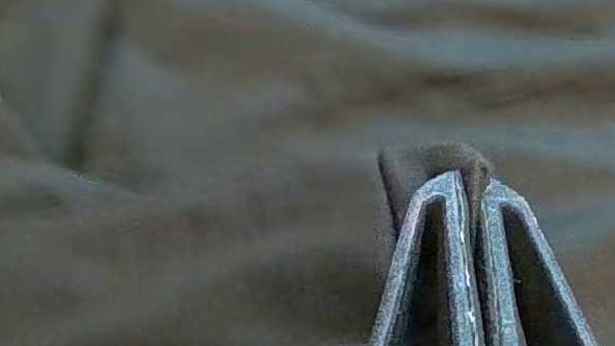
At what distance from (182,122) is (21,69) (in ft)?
0.189

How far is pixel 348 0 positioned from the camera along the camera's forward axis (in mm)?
271

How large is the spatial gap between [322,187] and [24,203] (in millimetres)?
91

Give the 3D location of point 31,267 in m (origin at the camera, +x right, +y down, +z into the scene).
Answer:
(-0.079, 0.028, 0.209)

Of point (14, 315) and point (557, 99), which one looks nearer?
point (14, 315)

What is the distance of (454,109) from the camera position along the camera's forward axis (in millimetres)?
249

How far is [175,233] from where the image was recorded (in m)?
0.212

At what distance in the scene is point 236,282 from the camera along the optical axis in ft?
0.666

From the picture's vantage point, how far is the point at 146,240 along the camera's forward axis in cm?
21.1

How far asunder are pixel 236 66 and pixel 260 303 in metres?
0.090

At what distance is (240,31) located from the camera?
0.827ft

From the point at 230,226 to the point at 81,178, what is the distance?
0.052m

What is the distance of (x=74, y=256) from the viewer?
0.685ft

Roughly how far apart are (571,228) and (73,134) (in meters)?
0.170

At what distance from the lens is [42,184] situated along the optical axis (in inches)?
8.84

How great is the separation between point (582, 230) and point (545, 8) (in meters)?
0.099

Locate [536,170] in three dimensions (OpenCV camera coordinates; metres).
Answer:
(0.082, -0.001, 0.235)

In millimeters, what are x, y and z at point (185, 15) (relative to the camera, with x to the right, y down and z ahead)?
(-42, -56, 256)

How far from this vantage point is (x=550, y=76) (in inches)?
9.96

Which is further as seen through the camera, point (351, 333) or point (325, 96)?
point (325, 96)

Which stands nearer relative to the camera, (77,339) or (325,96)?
(77,339)
